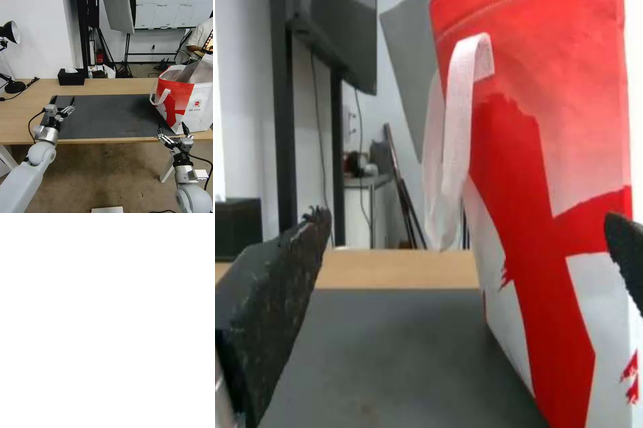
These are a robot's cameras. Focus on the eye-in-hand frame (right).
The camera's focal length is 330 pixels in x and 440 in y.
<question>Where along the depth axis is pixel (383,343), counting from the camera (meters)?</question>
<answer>0.416 m</answer>
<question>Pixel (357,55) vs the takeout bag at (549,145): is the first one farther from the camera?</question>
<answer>Yes</answer>
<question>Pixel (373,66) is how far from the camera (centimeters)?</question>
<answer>160.5 cm</answer>
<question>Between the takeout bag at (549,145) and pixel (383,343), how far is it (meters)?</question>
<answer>0.288 m</answer>
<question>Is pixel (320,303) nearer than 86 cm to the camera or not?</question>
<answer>Yes</answer>
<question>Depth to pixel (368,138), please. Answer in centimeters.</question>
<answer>298.8 cm</answer>
